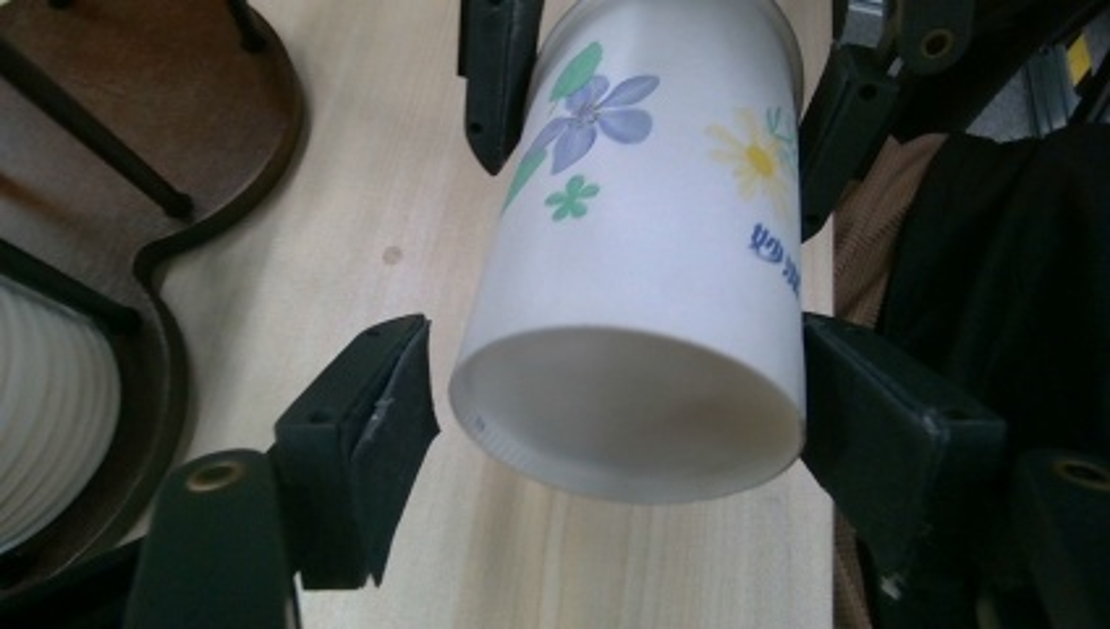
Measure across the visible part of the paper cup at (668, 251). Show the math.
Physical span ≈ 4.7 cm
Edges: (493, 251), (797, 251)
Apparent span = 797 - 493 = 304 px
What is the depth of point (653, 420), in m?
0.085
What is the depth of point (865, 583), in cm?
23.4
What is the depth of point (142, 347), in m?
0.157
